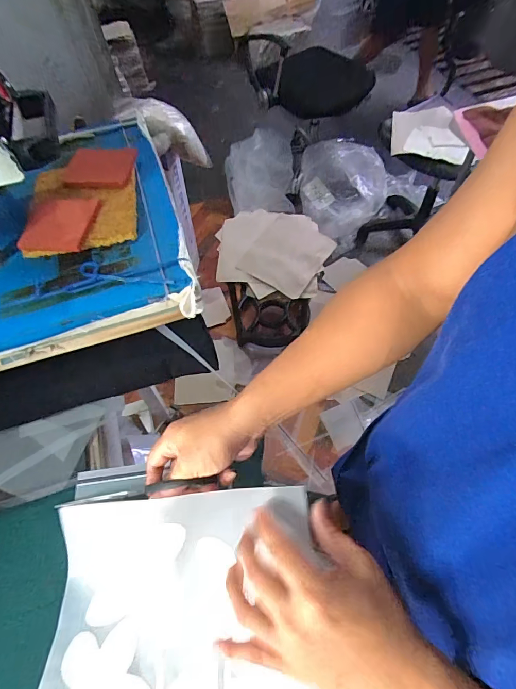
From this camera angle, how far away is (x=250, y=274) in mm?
1189

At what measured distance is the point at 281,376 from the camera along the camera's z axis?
0.374 meters

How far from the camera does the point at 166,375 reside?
570 mm

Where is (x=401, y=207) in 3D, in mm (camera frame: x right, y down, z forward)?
(791, -751, 2068)

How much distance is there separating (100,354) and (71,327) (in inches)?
4.13

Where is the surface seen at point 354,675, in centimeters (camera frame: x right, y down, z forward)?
(6.2, 21.3, 24.2)

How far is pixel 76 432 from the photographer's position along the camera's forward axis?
56.6 centimetres

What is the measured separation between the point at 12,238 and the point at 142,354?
0.213 meters

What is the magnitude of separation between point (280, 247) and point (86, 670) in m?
1.112

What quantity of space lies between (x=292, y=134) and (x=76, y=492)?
2.716 meters

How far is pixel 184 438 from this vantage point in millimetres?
368

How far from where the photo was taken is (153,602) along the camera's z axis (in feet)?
1.183

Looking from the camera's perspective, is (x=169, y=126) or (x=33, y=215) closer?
(x=33, y=215)

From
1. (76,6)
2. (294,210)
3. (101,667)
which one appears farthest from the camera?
(294,210)

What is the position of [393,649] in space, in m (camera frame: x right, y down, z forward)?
(0.087, 0.194, 0.240)

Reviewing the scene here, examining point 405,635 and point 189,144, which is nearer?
point 405,635

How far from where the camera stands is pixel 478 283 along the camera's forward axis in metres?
0.225

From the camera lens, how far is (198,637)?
344mm

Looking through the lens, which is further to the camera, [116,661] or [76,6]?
[76,6]

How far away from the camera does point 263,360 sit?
1.601 meters

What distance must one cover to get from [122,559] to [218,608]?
105 millimetres

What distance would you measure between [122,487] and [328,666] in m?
0.278

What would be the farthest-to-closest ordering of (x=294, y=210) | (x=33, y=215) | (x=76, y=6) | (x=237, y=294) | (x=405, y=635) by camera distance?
1. (x=294, y=210)
2. (x=237, y=294)
3. (x=76, y=6)
4. (x=33, y=215)
5. (x=405, y=635)
